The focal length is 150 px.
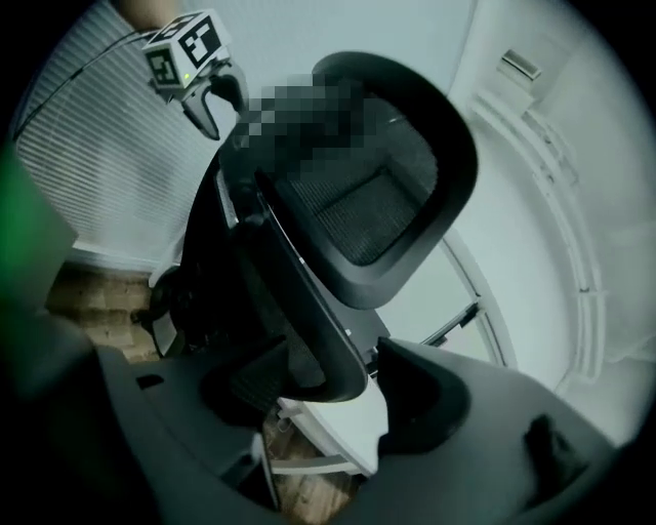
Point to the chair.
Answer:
(379, 204)

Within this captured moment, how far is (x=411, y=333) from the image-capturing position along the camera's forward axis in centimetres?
102.9

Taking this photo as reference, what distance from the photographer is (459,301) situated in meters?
0.977

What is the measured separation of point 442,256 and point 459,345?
2.484ft

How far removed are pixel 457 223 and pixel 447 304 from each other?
60.8cm

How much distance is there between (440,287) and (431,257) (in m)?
0.238

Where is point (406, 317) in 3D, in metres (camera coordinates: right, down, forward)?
(0.574, 0.417, 1.047)

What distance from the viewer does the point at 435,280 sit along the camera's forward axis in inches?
40.65

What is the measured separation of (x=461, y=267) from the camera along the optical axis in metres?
0.999

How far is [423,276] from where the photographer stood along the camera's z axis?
105.3 cm

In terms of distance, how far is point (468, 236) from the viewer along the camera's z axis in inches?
34.47

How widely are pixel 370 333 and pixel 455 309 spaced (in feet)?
2.401

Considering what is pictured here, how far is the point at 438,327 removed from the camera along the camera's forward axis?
0.994 meters

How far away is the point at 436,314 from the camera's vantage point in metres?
1.007

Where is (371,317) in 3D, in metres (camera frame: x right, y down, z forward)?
(0.263, 0.348, 0.913)
